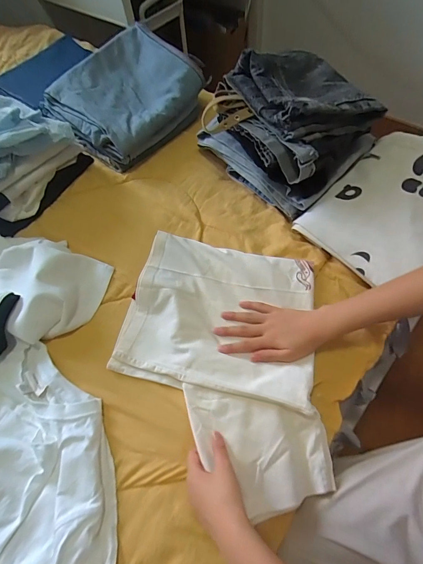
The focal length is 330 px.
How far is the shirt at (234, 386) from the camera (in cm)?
49.2
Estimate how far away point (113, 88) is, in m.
0.686
